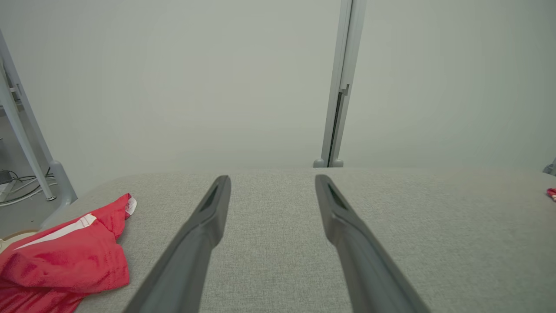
<question>Is the spot at (317, 56) nearer to the camera than the spot at (405, 140), or the other way round?</question>
<answer>spot at (317, 56)</answer>
<question>I want to know how far the spot at (439, 129) is from the camera. Report lengths in cm. A rough figure will do. Just the number.</question>
<answer>76</answer>
<question>Out of the spot at (160, 217) and the spot at (197, 248), which one is the farther away?</question>
<answer>spot at (160, 217)</answer>
